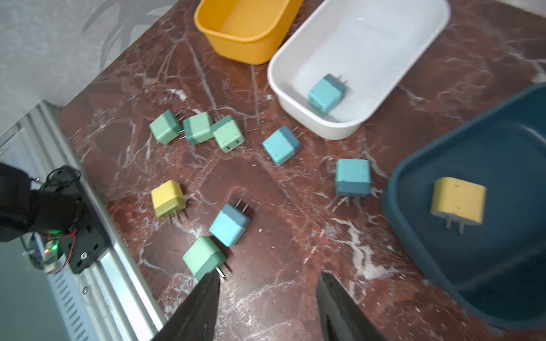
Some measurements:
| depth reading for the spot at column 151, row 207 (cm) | 33.3 |
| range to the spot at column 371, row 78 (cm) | 32.0 |
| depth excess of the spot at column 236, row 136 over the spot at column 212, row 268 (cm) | 5.0 |
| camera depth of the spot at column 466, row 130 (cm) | 22.4 |
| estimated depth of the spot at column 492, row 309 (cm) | 19.9 |
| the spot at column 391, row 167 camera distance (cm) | 27.9 |
